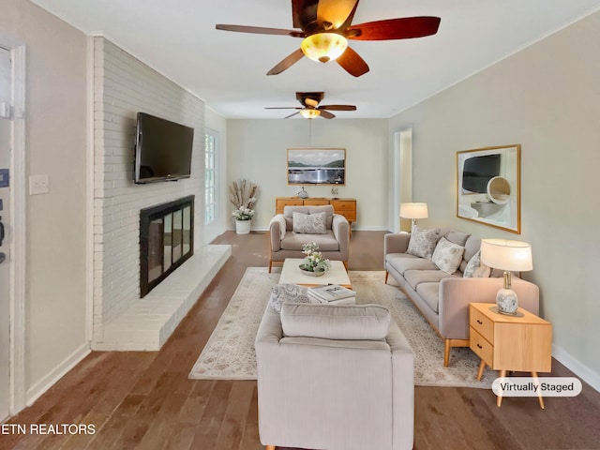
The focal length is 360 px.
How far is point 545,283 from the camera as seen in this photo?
9.95 ft

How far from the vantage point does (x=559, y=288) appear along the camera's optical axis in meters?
2.87

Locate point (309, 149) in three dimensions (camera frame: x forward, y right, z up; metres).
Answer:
(8.49, 0.23, 1.76)

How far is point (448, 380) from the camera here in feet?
8.56

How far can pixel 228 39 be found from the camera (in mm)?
3182

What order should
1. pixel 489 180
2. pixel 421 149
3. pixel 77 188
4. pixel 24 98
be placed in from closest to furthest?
pixel 24 98 < pixel 77 188 < pixel 489 180 < pixel 421 149

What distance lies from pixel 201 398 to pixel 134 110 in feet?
8.93

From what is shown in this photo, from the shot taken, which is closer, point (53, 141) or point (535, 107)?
point (53, 141)

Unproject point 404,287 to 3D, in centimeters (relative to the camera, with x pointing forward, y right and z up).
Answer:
(395, 114, -68)

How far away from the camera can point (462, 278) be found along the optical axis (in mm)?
2801

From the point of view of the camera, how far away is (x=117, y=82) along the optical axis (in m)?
3.20

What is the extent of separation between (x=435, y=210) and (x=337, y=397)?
4.26 m

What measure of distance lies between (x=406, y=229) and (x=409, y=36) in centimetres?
604

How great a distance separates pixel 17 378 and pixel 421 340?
9.76 feet

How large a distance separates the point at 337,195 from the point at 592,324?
6.32 m

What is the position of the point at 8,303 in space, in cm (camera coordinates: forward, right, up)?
(216, -173, -47)

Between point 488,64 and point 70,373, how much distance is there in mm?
4724

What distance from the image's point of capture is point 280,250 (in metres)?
5.30

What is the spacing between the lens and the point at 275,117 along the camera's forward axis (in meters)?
8.18

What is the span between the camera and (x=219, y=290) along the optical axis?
14.9 feet

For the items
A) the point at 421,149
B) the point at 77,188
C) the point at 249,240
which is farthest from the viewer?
the point at 249,240

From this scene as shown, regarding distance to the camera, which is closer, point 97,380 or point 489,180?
point 97,380

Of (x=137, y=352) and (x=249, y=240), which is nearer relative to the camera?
(x=137, y=352)
